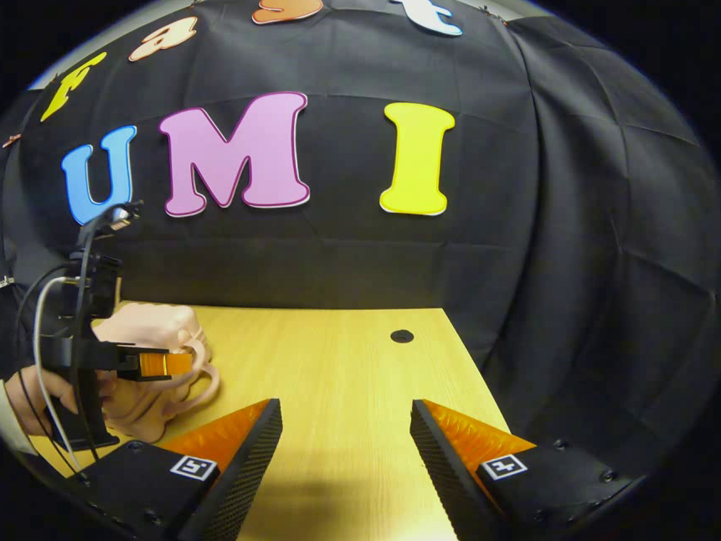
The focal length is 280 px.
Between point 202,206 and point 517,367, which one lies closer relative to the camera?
point 202,206

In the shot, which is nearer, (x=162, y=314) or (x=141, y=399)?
(x=141, y=399)

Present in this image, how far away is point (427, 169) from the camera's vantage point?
0.566 metres

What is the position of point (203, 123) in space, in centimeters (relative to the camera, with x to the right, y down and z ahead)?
(-34.1, -38.8, 44.1)

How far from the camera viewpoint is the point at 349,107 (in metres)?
0.482

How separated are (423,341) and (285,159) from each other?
0.557 metres

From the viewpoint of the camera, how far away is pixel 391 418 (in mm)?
370

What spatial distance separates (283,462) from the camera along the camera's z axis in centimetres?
27.1

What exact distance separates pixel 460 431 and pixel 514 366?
806mm

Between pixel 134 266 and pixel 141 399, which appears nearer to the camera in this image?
pixel 141 399

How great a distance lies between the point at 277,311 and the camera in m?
0.719

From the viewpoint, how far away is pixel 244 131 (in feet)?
1.548

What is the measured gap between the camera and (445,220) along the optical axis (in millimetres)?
630

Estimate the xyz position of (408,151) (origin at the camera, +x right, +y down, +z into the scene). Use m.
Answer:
(0.111, -0.304, 0.542)

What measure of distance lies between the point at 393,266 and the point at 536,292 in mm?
438

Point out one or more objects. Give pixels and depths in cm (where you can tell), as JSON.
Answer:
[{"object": "cable", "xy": [37, 349]}, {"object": "table", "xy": [338, 365], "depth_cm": 50.7}, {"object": "suitcase", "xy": [157, 322], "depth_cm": 36.7}]

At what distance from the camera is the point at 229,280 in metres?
0.650

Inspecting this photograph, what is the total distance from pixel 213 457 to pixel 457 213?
67.7cm
